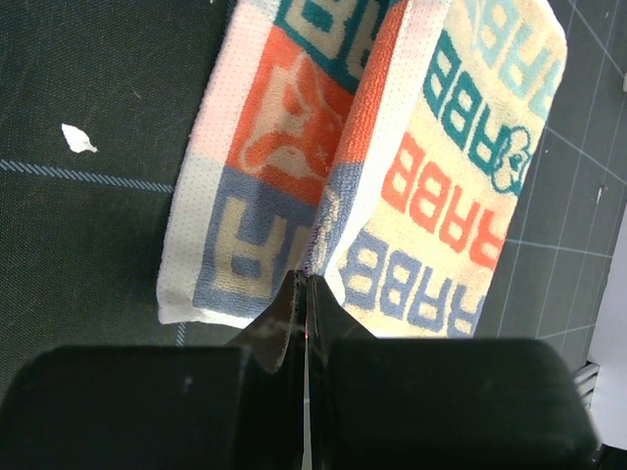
more remote of pixel <224, 144> and pixel <292, 214>: Pixel <292, 214>
pixel <190, 150> compared to pixel <570, 88>, nearer: Pixel <190, 150>
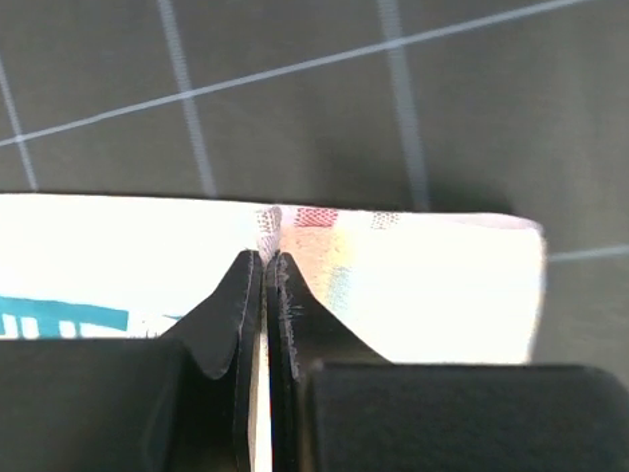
pixel <223, 412> compared to pixel <197, 141>, nearer: Pixel <223, 412>
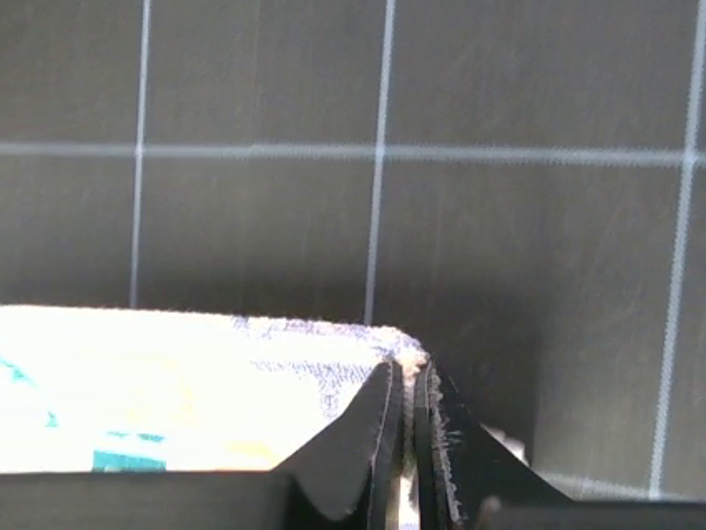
pixel <256, 168> compared to pixel <645, 284>, nearer: Pixel <645, 284>
